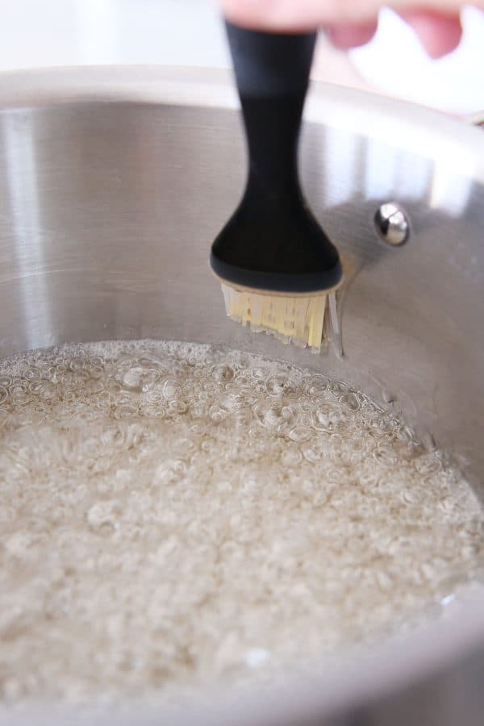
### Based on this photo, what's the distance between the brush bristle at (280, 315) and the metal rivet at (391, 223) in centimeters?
4.9cm

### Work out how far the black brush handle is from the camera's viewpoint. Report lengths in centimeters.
34.2cm

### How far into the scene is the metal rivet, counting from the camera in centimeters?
39.4cm

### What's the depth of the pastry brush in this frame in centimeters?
36.6cm

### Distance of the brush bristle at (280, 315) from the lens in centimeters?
41.7cm

